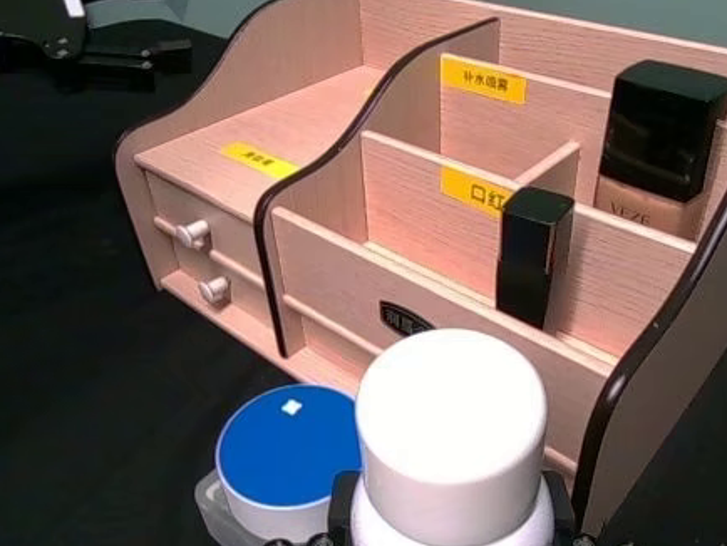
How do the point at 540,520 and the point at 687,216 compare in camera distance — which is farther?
the point at 687,216

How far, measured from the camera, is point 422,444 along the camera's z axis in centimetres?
11.3

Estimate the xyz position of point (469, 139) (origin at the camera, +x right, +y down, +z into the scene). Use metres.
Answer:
(0.055, -0.069, 0.339)

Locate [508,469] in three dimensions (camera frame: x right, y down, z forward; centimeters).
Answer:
(2.5, 3.3, 10.9)

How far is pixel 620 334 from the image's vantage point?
0.821ft

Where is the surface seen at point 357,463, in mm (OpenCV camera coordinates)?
(-2, 63, 216)

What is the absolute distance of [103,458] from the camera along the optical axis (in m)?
0.295

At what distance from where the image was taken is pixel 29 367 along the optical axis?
348mm

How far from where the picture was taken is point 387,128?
0.318m

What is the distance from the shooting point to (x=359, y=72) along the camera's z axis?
17.07 inches

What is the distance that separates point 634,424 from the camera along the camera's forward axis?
0.689 feet

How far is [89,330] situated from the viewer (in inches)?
14.50

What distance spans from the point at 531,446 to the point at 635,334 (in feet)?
0.501

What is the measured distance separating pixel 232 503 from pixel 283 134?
0.209 meters

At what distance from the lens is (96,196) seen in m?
0.495

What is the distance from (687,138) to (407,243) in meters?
0.136

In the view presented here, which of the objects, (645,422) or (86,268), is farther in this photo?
(86,268)

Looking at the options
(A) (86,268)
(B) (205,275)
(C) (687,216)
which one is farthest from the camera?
(A) (86,268)

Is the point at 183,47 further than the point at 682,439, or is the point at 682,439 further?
the point at 183,47

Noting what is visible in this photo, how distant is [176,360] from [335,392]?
12.9 cm

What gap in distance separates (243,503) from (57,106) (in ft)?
1.812

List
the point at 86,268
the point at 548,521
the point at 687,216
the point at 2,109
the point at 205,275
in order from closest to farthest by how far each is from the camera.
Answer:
the point at 548,521 → the point at 687,216 → the point at 205,275 → the point at 86,268 → the point at 2,109

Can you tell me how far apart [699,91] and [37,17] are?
1.136 ft
